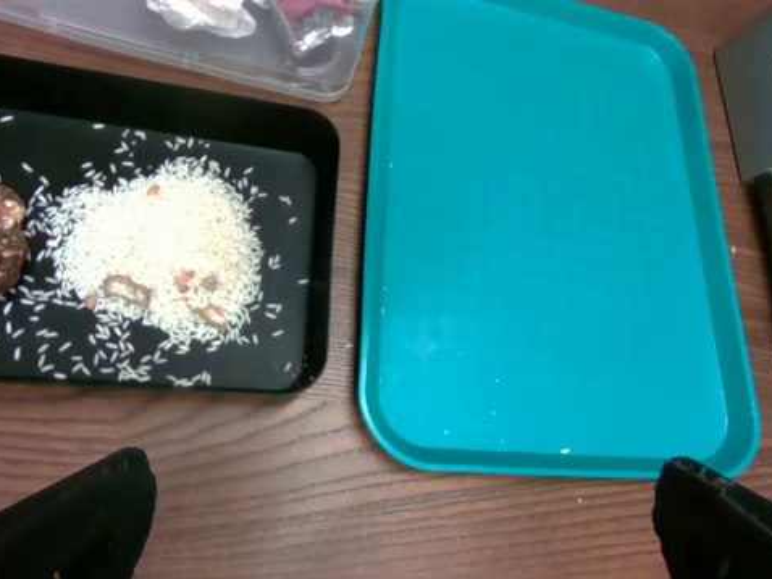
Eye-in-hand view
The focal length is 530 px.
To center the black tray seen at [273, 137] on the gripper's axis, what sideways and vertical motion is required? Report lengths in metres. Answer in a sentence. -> Lining up the fingers on the black tray seen at [273, 137] means moving them 0.090 meters to the left and 0.010 meters up.
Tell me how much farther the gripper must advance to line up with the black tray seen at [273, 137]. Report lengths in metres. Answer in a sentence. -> The black tray seen at [273, 137] lies ahead of the gripper tips, along the gripper axis, by 0.293 meters.
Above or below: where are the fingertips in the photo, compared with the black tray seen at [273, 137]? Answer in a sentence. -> In the photo, the fingertips are below the black tray seen at [273, 137].
